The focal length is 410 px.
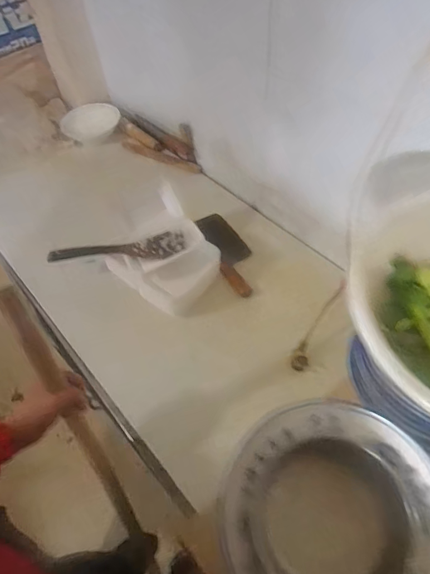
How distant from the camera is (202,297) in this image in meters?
0.932

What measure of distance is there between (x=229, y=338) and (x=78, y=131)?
0.933 m

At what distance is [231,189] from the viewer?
1163 millimetres

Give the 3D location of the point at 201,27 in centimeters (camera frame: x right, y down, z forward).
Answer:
(-5.2, -98.1, 153.4)

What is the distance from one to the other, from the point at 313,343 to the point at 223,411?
9.21 inches

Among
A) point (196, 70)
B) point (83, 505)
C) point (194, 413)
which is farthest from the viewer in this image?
point (196, 70)

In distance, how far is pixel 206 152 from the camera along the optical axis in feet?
3.804

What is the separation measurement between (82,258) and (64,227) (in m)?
0.216

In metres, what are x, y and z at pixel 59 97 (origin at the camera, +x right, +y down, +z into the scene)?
(-0.548, -0.667, 1.427)

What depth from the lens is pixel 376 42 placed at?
820 millimetres

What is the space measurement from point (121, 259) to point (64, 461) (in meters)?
1.049

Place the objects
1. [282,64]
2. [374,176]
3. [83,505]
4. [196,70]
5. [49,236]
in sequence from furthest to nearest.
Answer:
[196,70] → [83,505] → [49,236] → [282,64] → [374,176]

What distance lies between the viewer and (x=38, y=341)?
2.008ft

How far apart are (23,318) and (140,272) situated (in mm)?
315

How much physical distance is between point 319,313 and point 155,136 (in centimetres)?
77.8

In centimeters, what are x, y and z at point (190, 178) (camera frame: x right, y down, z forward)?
(-7.3, -32.2, 119.8)

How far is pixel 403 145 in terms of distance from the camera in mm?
685

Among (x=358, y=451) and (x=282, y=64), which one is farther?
(x=282, y=64)

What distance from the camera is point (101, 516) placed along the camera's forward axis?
148.6 centimetres

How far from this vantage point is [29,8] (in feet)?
4.071

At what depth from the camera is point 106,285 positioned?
39.77 inches

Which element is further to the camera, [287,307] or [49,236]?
[49,236]
